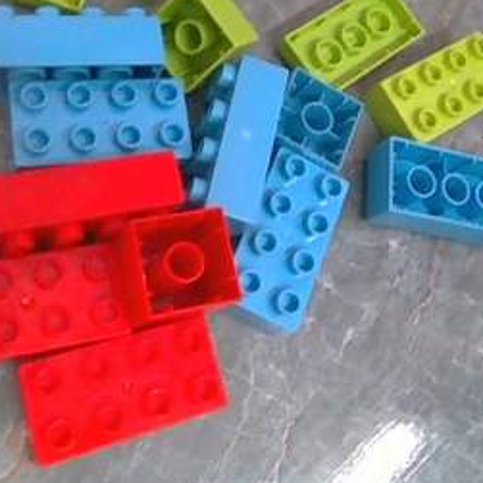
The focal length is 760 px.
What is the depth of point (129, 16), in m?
0.280
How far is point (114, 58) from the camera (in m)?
0.268
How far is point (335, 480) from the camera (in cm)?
27.5
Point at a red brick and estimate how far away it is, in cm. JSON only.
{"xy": [124, 389], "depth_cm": 24.3}
